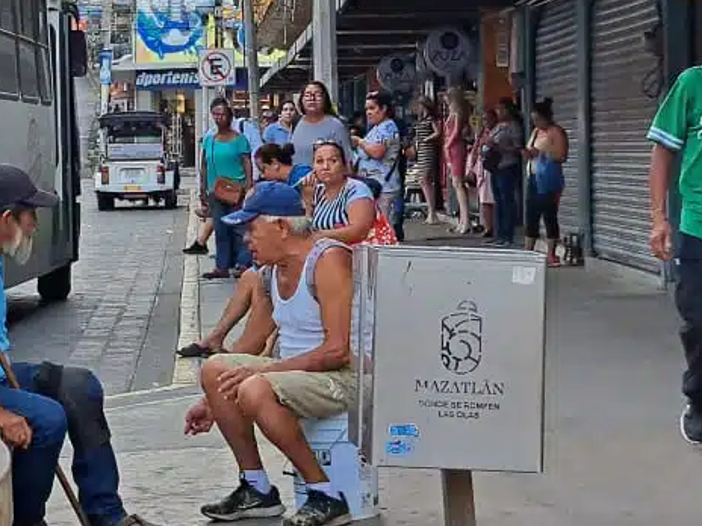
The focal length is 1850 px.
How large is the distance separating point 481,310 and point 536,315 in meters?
0.17

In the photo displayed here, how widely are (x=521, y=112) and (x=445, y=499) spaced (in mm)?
16172

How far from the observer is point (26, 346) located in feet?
45.3

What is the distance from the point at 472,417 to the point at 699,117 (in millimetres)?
2250

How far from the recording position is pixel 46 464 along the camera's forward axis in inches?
247

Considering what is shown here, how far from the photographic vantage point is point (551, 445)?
329 inches

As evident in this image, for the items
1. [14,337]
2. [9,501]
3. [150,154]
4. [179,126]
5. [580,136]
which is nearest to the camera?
[9,501]

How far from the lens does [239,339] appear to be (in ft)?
23.4

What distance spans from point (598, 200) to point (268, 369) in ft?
40.8

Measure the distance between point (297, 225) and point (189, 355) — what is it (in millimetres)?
5227

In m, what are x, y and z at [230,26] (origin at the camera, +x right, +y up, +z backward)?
(-3.33, 6.58, -51.28)

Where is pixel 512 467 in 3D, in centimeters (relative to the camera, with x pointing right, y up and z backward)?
(49, -62, -579)

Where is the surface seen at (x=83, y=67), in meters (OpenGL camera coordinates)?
(-2.74, 2.01, -18.82)

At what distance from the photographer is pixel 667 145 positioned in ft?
24.9

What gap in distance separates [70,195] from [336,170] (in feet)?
32.6

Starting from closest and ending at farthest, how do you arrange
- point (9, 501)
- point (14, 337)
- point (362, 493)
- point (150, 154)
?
point (9, 501) → point (362, 493) → point (14, 337) → point (150, 154)

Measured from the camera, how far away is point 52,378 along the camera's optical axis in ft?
21.2

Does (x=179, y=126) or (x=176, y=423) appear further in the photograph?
(x=179, y=126)

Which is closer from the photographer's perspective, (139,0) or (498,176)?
(498,176)

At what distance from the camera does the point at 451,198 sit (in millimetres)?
27774

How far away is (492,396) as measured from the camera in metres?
5.81

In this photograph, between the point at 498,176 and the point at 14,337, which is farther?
the point at 498,176

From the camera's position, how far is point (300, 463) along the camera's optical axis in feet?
21.5
